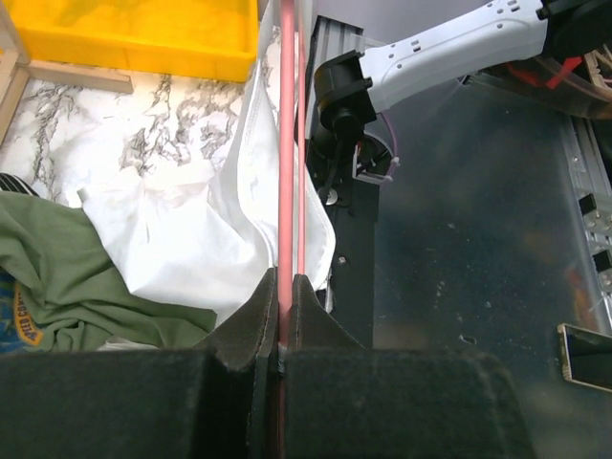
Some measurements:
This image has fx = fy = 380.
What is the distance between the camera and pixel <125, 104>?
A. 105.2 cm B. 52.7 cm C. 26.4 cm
B
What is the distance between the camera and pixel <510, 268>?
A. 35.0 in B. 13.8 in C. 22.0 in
C
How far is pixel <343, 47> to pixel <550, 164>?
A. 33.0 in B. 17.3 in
B
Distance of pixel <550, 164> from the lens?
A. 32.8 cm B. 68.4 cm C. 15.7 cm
B
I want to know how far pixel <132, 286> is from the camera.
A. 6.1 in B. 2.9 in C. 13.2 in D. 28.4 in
C
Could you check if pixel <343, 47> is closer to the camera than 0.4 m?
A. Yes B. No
B
